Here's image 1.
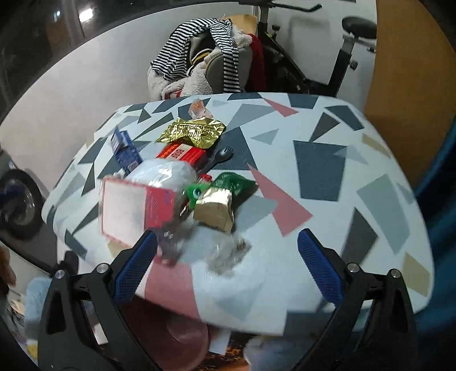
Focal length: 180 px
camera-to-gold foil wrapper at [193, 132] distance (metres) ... 0.345
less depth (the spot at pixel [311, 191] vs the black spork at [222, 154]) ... spot at pixel [311, 191]
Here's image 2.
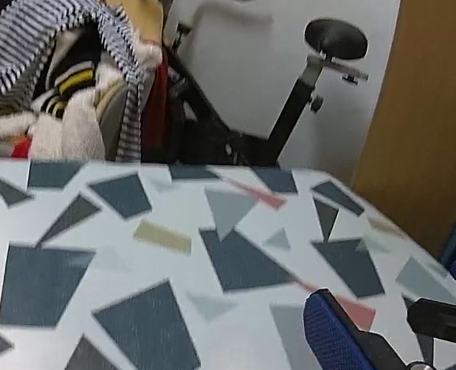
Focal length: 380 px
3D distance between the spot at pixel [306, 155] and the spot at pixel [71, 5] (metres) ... 1.020
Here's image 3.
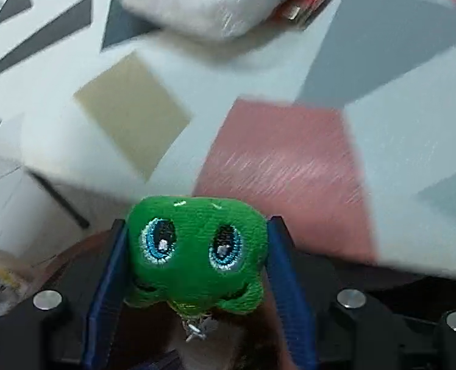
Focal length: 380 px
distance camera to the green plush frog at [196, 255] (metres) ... 0.112
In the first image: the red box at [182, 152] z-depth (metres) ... 0.314
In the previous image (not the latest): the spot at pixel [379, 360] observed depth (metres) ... 0.085
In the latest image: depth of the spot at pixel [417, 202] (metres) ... 0.145
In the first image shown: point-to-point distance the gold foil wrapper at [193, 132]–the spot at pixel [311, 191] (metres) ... 0.250
